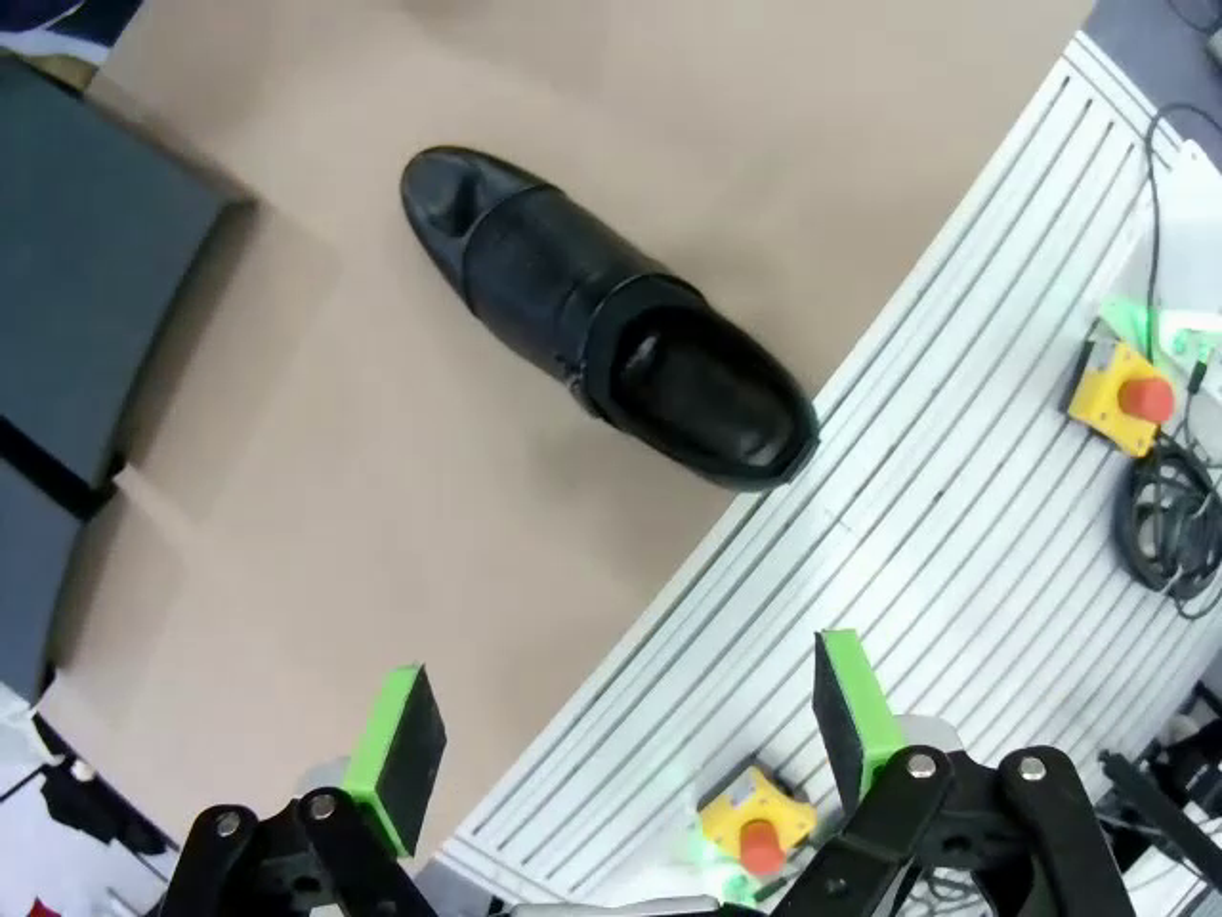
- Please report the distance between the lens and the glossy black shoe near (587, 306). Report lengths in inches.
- I'd say 12.4 in.
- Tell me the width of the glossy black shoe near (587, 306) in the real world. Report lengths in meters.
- My estimate is 0.073 m.
